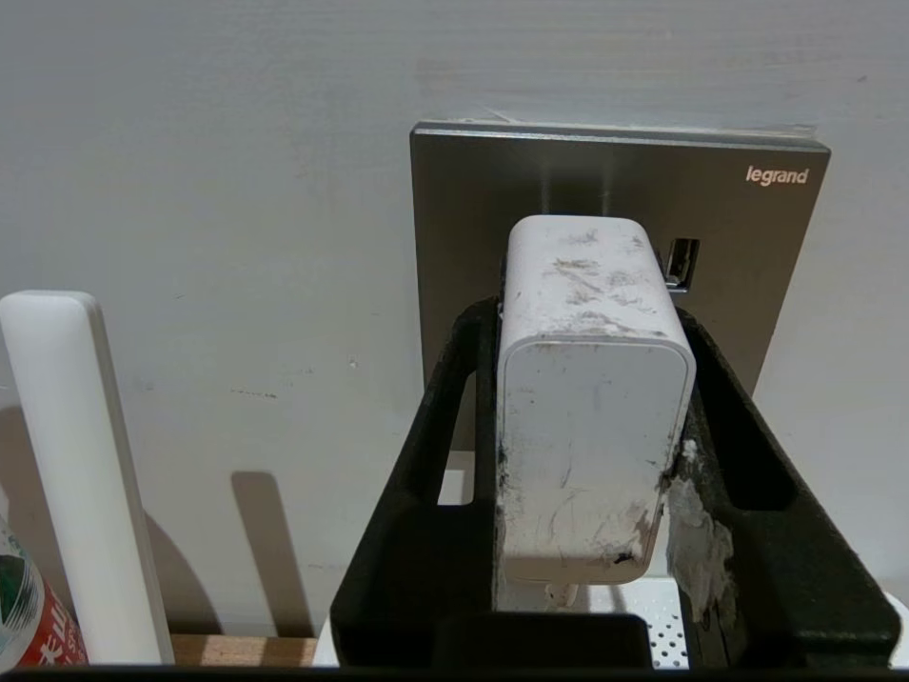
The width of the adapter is 3.1 centimeters.
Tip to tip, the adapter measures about 7.2 centimeters.
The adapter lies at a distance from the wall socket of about 6.4 centimeters.
